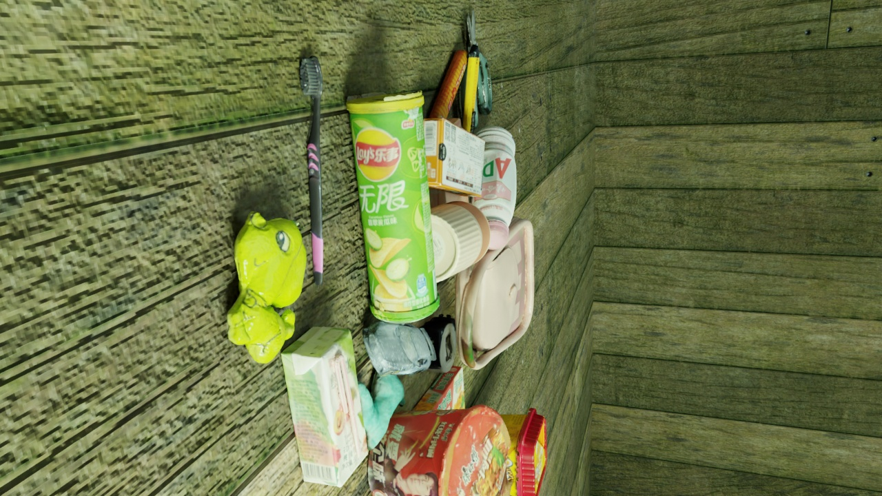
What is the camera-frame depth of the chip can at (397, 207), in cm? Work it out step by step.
Edge pixels: (384, 93), (402, 323)
Real size parallel to the image plane ≈ 22.2 cm
Size in the image = √((402 − 384)² + (323 − 93)²) = 231 px
Focal length ≈ 630 px
Depth = focal length × real size ÷ size in the image = 630 × 22.2 ÷ 231 = 60.5 cm
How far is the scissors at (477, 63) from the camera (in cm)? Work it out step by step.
Edge pixels: (471, 10), (471, 131)
Real size parallel to the image plane ≈ 17.5 cm
Size in the image = 131 − 10 = 121 px
Depth = focal length × real size ÷ size in the image = 630 × 17.5 ÷ 121 = 91.1 cm
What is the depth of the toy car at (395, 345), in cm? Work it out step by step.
Edge pixels: (365, 347), (434, 347)
Real size parallel to the image plane ≈ 7.2 cm
Size in the image = 434 − 365 = 69 px
Depth = focal length × real size ÷ size in the image = 630 × 7.2 ÷ 69 = 65.7 cm
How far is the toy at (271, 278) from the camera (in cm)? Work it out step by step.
Edge pixels: (275, 218), (260, 363)
Real size parallel to the image plane ≈ 10.5 cm
Size in the image = √((275 − 260)² + (363 − 218)²) = 146 px
Depth = focal length × real size ÷ size in the image = 630 × 10.5 ÷ 146 = 45.3 cm
